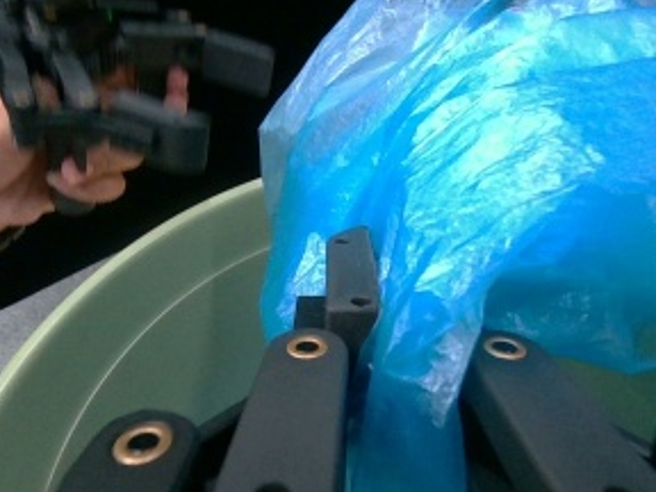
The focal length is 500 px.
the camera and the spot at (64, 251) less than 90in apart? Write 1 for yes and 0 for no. 1
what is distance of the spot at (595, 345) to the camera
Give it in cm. 9.4cm
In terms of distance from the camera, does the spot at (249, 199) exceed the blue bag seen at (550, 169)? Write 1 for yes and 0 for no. 1
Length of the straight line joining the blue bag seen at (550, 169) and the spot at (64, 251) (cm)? 134.3cm
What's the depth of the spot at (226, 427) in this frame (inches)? 2.7in
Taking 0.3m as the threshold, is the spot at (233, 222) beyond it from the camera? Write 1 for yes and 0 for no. 0
